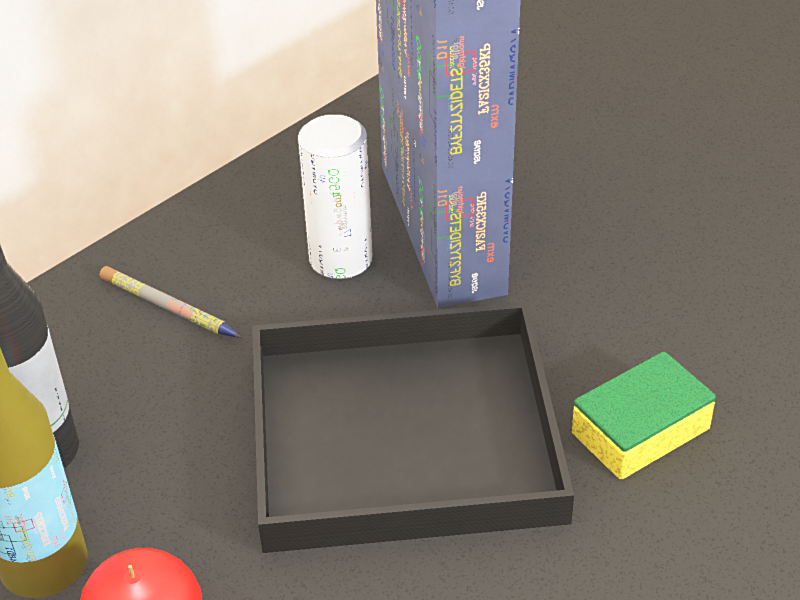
Could you estimate how far the spot at [14, 378] is from the camera? Use a full sentence.
Answer:
From the lens, the spot at [14, 378] is about 831 millimeters away.
Could you estimate how far the can at [336, 195] is from the camera? Use a full sentence.
Answer:
From the lens, the can at [336, 195] is about 1080 millimeters away.
Could you estimate how far the tray at [404, 428] is from the camera? Use a full sentence.
Answer:
From the lens, the tray at [404, 428] is about 1021 millimeters away.
Could you estimate how far the spot at [427, 296] is from the camera? Use a full sentence.
Answer:
From the lens, the spot at [427, 296] is about 1129 millimeters away.
Could you estimate how far the sponge at [642, 414] is from the camera? Use a full sentence.
Answer:
From the lens, the sponge at [642, 414] is about 981 millimeters away.
Could you estimate how far the marker at [167, 302] is from the camera? Use a full sentence.
Answer:
From the lens, the marker at [167, 302] is about 1116 millimeters away.
Which one's nearer, the spot at [726, 477] or the spot at [639, 85]? Use a full sentence.
Answer:
Of the spot at [726, 477] and the spot at [639, 85], the camera is closer to the spot at [726, 477].
In the actual world, the tray at [404, 428] is how far from the spot at [726, 477]? Use a full sentence.
Answer:
Between the tray at [404, 428] and the spot at [726, 477], the distance is 234 millimeters.
